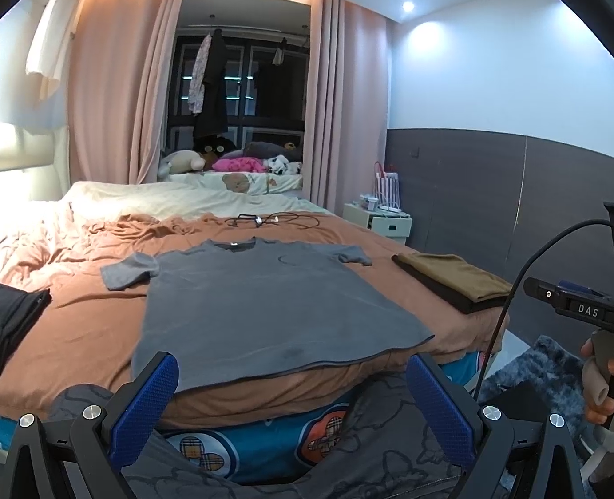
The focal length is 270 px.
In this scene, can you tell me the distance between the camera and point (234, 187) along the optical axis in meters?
1.925

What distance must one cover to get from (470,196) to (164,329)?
1.841 m

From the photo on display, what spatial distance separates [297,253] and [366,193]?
1511mm

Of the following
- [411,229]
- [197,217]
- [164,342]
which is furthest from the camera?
[411,229]

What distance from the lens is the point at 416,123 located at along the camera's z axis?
1920 mm

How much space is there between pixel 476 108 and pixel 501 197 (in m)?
0.637

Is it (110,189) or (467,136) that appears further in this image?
(467,136)

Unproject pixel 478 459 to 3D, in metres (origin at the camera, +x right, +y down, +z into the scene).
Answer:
(0.047, 0.053, 0.045)

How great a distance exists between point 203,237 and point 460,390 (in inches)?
38.02

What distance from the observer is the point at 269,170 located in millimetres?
2105

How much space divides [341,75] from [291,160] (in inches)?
33.63

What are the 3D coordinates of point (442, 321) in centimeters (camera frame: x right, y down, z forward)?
(31.2, 15.6, 55.4)

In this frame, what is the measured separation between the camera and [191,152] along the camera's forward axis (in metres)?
1.820

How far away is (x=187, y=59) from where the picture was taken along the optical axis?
2144 millimetres

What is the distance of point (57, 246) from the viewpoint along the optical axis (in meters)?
0.678

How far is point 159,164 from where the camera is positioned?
1661 millimetres

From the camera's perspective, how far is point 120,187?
1.317m

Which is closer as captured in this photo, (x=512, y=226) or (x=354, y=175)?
(x=512, y=226)

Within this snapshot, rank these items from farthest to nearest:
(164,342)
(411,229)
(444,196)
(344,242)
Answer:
(411,229) → (444,196) → (344,242) → (164,342)

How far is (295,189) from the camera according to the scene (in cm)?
212.9

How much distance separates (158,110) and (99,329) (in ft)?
5.347

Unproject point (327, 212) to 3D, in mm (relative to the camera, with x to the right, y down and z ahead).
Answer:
(128, -228, 1696)

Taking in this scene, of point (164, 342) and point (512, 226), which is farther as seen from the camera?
point (512, 226)
